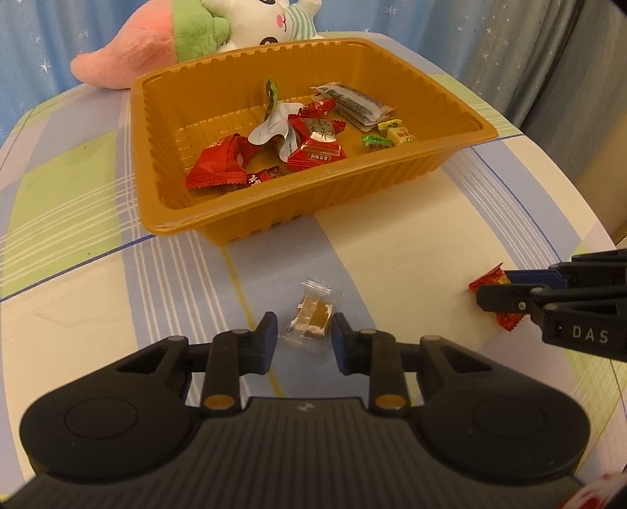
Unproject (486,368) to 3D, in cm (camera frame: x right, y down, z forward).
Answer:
(5.3, 3.5, 6.9)

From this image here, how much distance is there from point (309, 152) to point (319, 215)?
0.164 feet

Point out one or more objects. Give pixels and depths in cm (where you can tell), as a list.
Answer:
- orange tray (169,219): 12.3 cm
- clear-wrapped brown candy (312,319)

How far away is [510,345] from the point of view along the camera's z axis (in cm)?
17.1

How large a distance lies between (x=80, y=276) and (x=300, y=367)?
0.586 ft

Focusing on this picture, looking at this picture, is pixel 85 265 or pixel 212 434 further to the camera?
pixel 85 265

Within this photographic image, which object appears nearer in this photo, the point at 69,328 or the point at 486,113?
the point at 69,328

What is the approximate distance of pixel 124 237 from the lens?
0.198 m

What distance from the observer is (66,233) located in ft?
0.634

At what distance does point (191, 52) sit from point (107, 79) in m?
0.141

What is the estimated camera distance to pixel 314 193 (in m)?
0.177

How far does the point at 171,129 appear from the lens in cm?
25.5

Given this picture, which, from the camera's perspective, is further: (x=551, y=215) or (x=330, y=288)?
(x=551, y=215)

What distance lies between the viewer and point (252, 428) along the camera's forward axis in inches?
2.04

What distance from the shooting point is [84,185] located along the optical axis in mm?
223

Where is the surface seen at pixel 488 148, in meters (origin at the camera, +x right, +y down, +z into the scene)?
(0.227, -0.124, 0.297)

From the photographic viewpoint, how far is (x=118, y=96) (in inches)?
12.39

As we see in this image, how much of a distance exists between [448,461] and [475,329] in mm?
169
